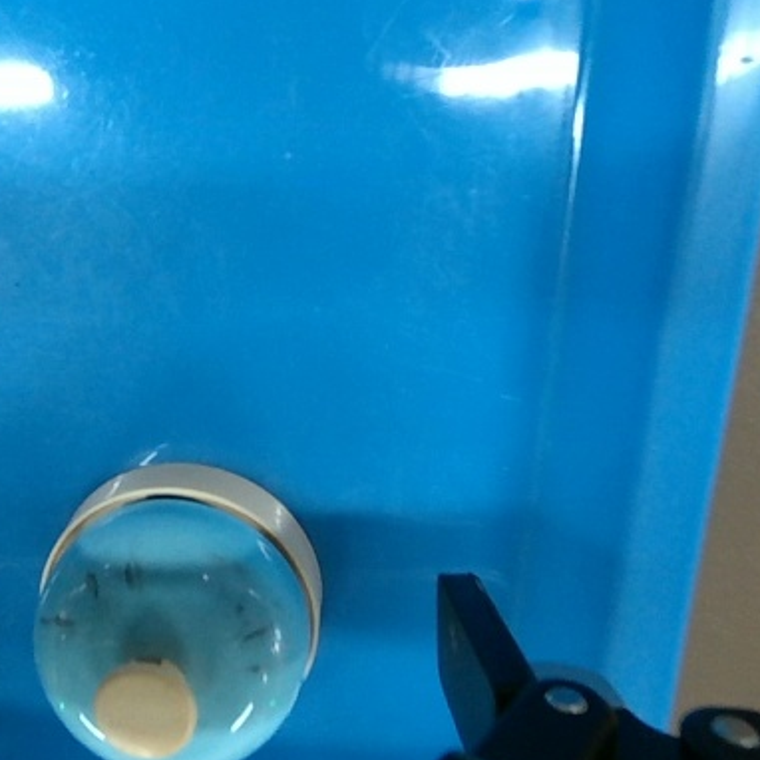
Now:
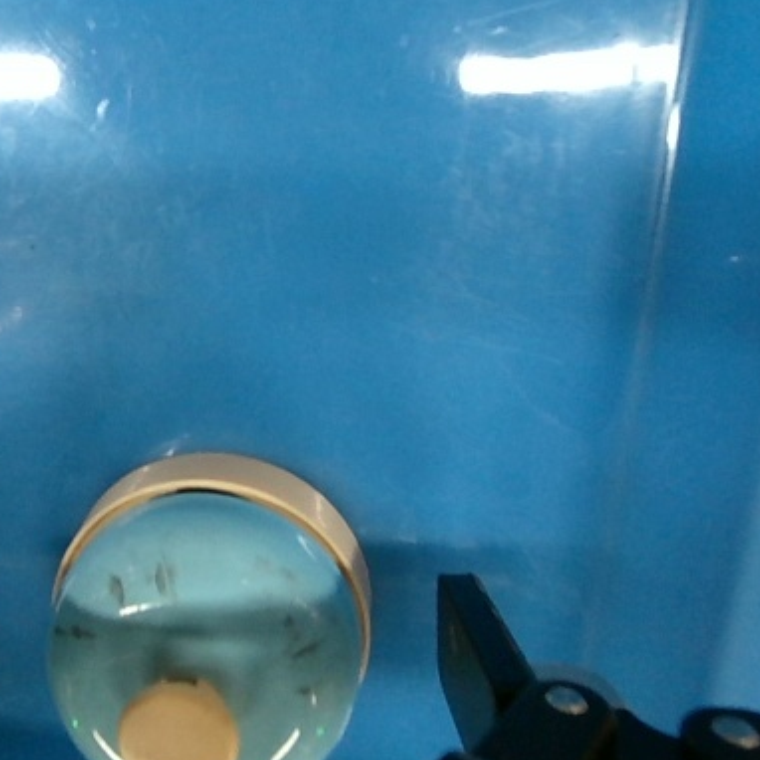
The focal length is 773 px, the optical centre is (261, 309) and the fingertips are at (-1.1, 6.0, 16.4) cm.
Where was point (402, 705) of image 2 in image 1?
[353, 682]
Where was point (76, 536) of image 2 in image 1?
[60, 538]
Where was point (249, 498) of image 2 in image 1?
[209, 503]
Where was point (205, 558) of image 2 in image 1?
[169, 556]
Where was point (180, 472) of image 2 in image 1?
[150, 480]
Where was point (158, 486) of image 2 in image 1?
[131, 493]
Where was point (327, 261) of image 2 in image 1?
[283, 278]
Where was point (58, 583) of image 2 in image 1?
[44, 581]
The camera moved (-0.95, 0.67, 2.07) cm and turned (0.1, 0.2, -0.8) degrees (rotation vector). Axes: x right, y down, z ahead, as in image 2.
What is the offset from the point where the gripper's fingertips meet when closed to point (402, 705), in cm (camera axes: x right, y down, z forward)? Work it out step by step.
Same point in image 1: (353, 682)
Lens distortion: small
Corrected for the turn = (353, 682) rotated by (-0.1, -0.2, 0.8) degrees = (345, 685)
Disparity in x = 345 − 402 = -57 px
Pixels from centre = 345 − 261 = 84 px
Depth = (focal length × move right − pixels from centre × move ahead) ÷ disparity = (773 × (-0.95) − 84 × 2.07) ÷ (-57) = (-734.35 − 173.88) ÷ (-57) = -908.23 ÷ (-57) = 15.9 cm
Right of the camera = (x − centre x) × depth ÷ focal length = (402 − 261) × 15.9 ÷ 773 = 2.9 cm
Down from the camera = (y − centre y) × depth ÷ focal length = (705 − 309) × 15.9 ÷ 773 = 8.1 cm
Offset = (right, down, depth) − fingertips = (2.9, 8.1, 15.9) − (-1.1, 6.0, 16.4) = (4.0, 2.1, -0.5) cm
If I closed now, would that point be between the fingertips? no
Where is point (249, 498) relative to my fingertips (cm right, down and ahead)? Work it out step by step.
Same point in image 1: (209, 503)
Lens distortion: small
Corrected for the turn = (209, 503) rotated by (-0.1, -0.2, 0.8) degrees = (204, 504)
Disparity in x = 204 − 249 = -45 px
Pixels from centre = 204 − 261 = -57 px
Depth = (focal length × move right − pixels from centre × move ahead) ÷ disparity = (773 × (-0.95) − (-57) × 2.07) ÷ (-45) = (-734.35 − (-117.99)) ÷ (-45) = -616.36 ÷ (-45) = 13.7 cm
Right of the camera = (x − centre x) × depth ÷ focal length = (249 − 261) × 13.7 ÷ 773 = -0.2 cm
Down from the camera = (y − centre y) × depth ÷ focal length = (498 − 309) × 13.7 ÷ 773 = 3.3 cm
Offset = (right, down, depth) − fingertips = (-0.2, 3.3, 13.7) − (-1.1, 6.0, 16.4) = (0.9, -2.7, -2.7) cm
If I closed now, would that point be between the fingertips? no
